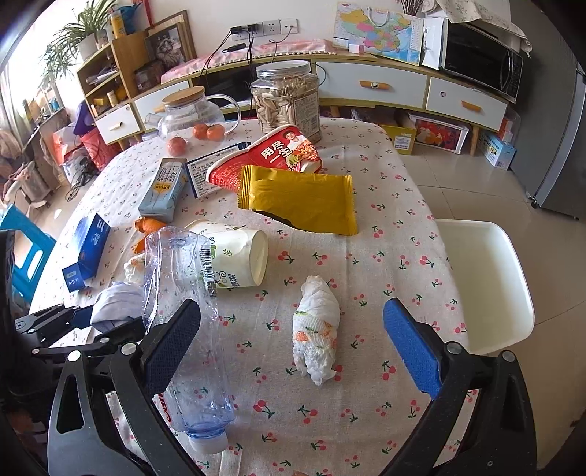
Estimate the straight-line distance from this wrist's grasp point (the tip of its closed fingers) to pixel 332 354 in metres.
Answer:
0.064

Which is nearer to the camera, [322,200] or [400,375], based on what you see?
[400,375]

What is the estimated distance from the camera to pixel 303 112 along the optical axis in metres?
0.313

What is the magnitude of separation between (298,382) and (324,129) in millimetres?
415

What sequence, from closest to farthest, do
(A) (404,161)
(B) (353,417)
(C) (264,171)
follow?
(B) (353,417)
(C) (264,171)
(A) (404,161)

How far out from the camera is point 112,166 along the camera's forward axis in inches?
18.32

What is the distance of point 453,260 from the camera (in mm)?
370

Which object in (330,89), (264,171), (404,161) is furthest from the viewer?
(404,161)

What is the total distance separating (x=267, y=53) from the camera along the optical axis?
685 mm

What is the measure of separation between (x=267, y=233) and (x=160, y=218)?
15.8 cm

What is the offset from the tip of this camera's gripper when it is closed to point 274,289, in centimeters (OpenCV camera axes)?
(-1.9, 1.3, 8.9)

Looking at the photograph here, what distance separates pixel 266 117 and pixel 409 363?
36.4cm

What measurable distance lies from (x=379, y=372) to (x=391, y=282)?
91 millimetres

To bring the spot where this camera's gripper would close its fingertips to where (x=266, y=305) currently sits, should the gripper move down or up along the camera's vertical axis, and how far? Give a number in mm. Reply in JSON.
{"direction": "down", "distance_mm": 27}

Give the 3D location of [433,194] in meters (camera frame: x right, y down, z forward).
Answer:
(0.520, -0.164, 0.715)

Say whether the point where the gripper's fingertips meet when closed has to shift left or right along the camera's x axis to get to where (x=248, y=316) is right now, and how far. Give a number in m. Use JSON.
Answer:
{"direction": "left", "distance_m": 0.043}

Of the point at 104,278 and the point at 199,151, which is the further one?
the point at 199,151

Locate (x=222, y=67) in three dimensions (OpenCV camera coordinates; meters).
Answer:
(-0.300, -0.730, 0.725)

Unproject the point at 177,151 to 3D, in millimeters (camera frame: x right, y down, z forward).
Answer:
(-232, -176, 388)

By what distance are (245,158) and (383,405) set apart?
304mm

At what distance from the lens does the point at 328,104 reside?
32.69 inches

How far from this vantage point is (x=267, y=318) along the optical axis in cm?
19.8

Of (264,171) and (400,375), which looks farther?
(264,171)

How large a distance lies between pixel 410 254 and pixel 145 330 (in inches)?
10.56

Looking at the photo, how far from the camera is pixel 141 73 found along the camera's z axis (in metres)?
0.740

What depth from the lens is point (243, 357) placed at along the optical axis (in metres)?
0.176

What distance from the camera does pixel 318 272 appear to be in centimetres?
22.3
